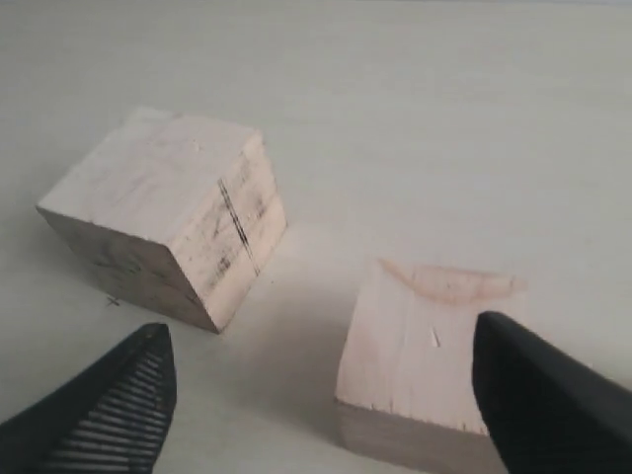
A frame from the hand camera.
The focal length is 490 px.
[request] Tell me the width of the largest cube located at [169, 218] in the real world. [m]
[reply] 0.122 m.
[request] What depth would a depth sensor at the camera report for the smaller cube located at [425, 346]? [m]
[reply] 0.168 m.
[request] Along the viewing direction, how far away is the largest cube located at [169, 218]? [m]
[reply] 0.207 m.
